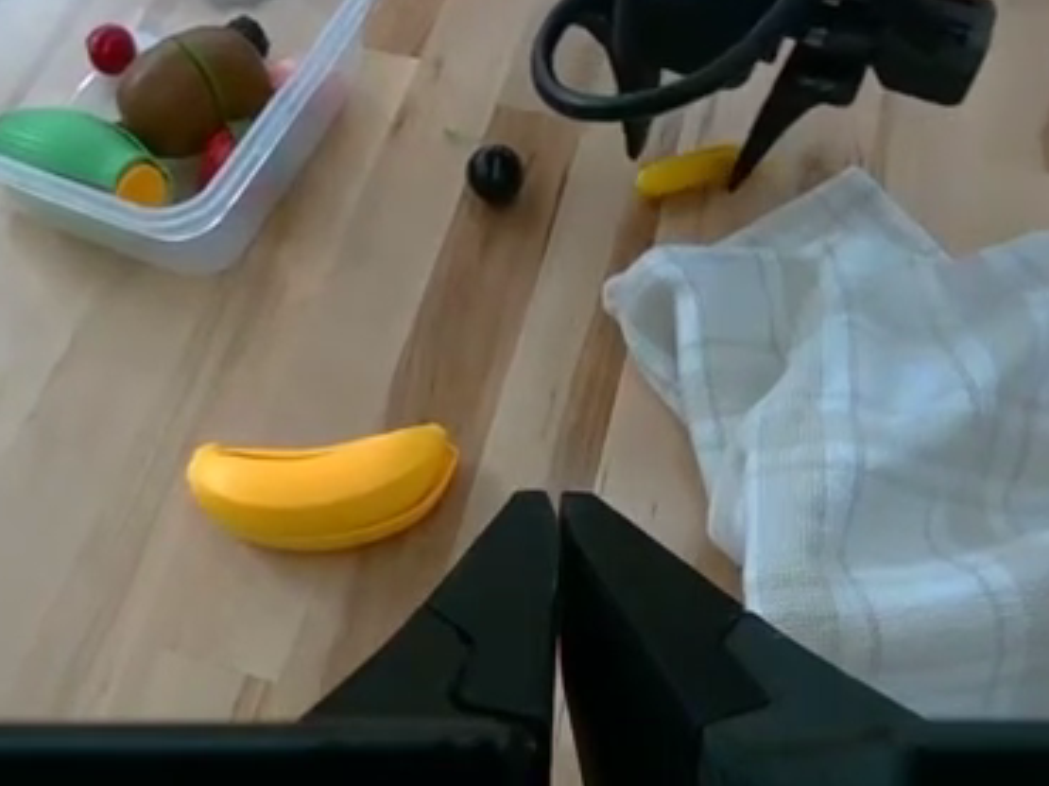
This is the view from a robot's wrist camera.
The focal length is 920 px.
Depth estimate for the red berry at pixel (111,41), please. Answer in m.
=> about 0.424 m
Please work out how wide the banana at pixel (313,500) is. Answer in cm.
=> about 3.5 cm
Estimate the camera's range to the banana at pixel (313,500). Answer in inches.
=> about 12.4 in
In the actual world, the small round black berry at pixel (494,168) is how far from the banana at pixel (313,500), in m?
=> about 0.168 m
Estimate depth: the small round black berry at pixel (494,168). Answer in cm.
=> about 39.8 cm
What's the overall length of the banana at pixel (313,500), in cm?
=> about 8.8 cm
